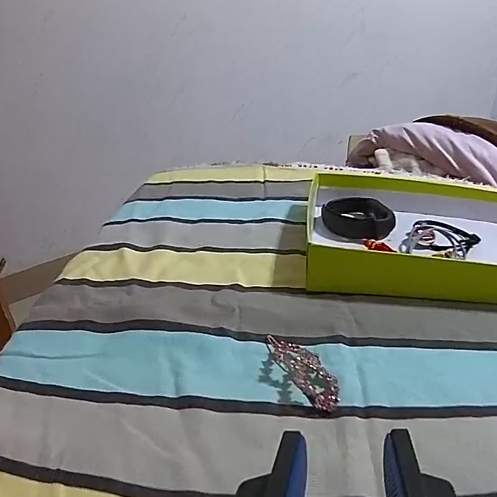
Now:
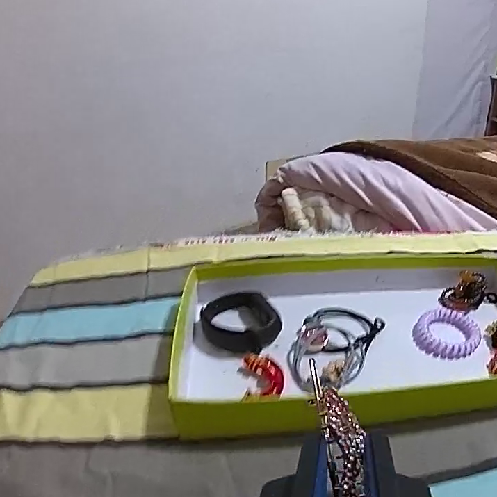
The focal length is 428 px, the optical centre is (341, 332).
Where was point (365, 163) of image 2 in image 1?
[453, 133]
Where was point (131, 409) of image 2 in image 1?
[257, 267]
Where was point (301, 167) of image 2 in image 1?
[394, 131]
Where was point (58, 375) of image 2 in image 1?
[182, 241]
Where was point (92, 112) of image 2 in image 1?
[189, 66]
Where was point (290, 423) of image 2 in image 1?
[402, 289]
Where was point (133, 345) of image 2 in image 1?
[256, 226]
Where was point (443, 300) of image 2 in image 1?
out of view
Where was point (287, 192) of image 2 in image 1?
[379, 152]
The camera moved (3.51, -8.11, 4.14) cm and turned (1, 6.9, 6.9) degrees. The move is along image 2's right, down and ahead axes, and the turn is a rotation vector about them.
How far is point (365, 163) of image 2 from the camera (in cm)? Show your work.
In image 1: (453, 133)
Lens distortion: too large to triangulate
Depth: about 68.6 cm
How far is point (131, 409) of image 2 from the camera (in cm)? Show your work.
In image 1: (257, 267)
Lens distortion: too large to triangulate
Depth: about 24.9 cm
